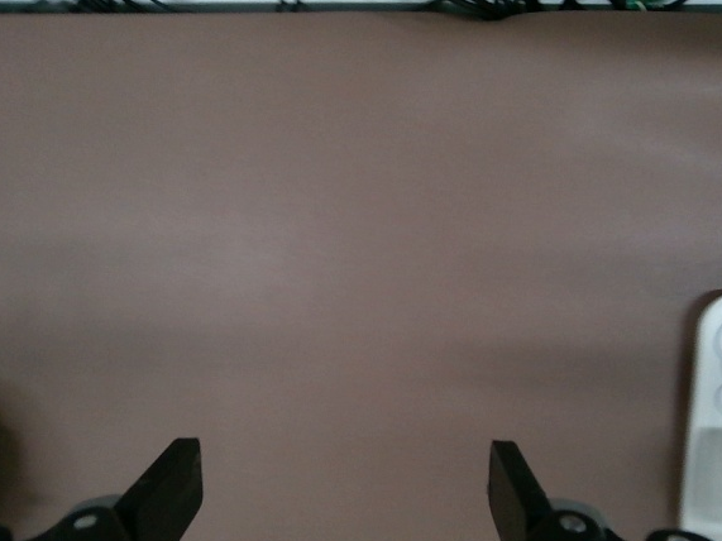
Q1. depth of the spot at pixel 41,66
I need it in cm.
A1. 45.3

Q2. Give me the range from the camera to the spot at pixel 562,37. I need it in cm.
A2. 39.6

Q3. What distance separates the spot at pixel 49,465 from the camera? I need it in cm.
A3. 46.1

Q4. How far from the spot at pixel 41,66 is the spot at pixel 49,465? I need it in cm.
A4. 36.8

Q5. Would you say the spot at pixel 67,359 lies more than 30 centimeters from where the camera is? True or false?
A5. True.

